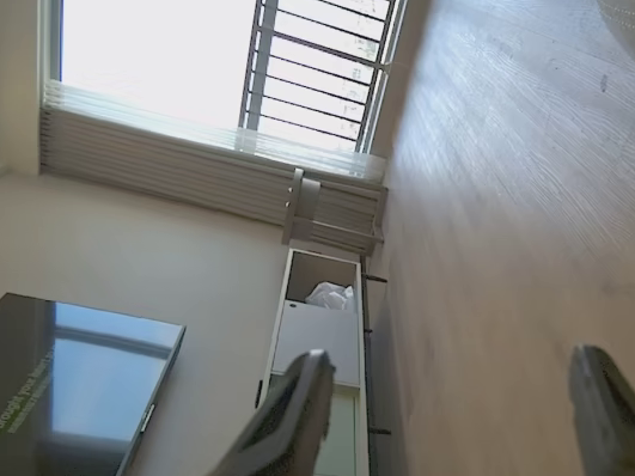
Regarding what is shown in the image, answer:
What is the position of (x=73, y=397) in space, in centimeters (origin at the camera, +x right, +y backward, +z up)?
(-79.6, -215.8, -53.8)

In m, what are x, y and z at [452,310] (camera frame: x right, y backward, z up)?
(0.391, -1.677, -0.210)

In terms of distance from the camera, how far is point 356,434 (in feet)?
6.09

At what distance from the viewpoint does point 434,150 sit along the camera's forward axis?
233.2 centimetres

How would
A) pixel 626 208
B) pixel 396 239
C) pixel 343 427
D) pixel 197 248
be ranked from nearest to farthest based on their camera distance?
1. pixel 626 208
2. pixel 343 427
3. pixel 396 239
4. pixel 197 248

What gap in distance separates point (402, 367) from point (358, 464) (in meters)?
0.51

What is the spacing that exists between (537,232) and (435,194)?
1.02 meters

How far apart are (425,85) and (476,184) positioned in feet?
4.17

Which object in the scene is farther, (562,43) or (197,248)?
(197,248)

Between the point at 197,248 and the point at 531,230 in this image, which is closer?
the point at 531,230

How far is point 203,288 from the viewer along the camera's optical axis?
299.2 cm

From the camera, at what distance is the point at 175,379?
241.2cm

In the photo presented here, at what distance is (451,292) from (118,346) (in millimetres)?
1351

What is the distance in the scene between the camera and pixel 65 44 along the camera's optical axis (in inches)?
144.22

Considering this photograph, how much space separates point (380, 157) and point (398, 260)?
3.748ft

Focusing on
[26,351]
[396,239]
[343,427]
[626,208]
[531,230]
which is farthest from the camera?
[396,239]

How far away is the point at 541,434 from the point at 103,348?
1.84 m

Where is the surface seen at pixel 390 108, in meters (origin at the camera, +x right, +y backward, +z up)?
(0.434, -3.506, 0.759)

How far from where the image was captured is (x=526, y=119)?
137.7 cm

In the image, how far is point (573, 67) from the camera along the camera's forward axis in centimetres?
115.6

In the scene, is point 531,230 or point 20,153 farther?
point 20,153

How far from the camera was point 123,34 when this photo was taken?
360.8 centimetres

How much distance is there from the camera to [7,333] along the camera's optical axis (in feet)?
7.89
